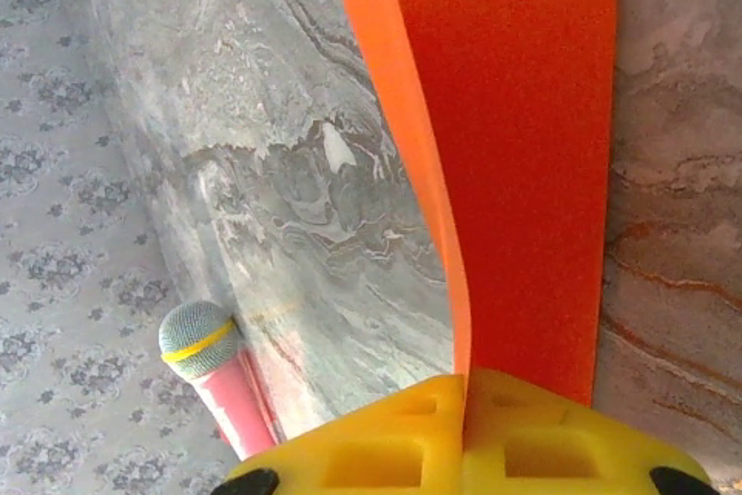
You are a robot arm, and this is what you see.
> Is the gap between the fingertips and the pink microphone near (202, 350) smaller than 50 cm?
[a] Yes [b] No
[a] Yes
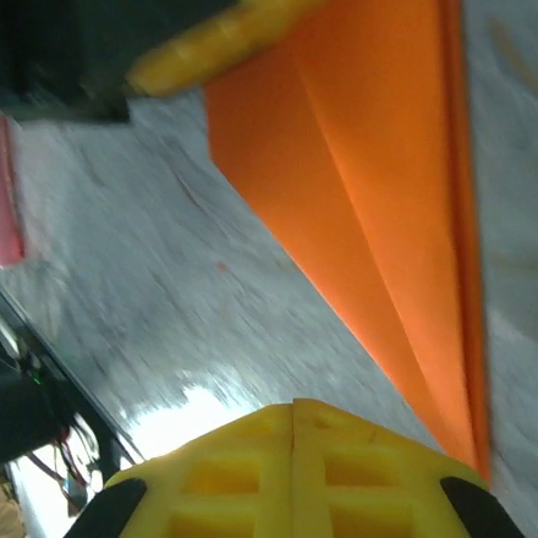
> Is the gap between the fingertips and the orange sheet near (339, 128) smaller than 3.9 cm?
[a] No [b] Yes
[a] No
